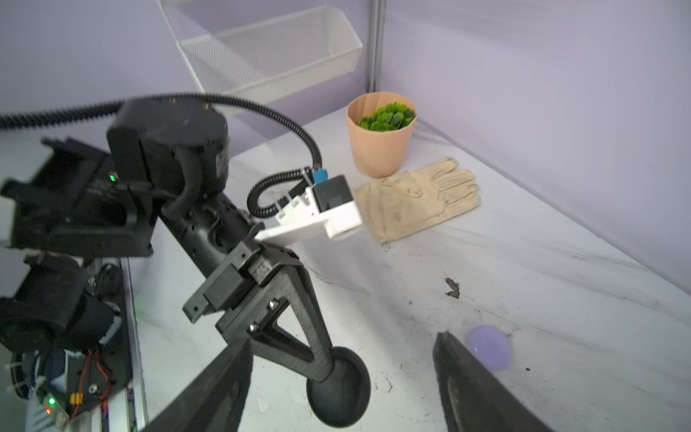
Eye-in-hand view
(1) Give the depth of the black case @ column 338, row 389 relative to the camera.
Solution: 6.9in
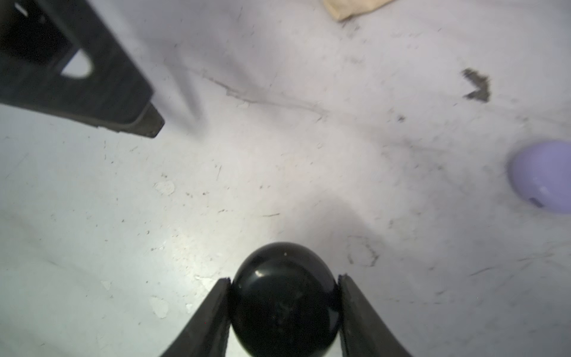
(2) Give the depth of the round black charging case @ column 284, row 297 relative to the camera.
Solution: 3.1in
